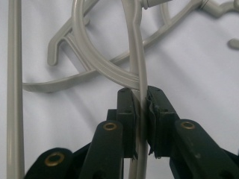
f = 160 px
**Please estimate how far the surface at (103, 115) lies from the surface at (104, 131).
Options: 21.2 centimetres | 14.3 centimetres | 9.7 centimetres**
9.7 centimetres

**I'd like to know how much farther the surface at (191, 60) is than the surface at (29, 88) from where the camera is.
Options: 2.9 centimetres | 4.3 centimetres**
2.9 centimetres

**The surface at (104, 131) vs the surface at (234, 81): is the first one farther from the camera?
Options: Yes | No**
No

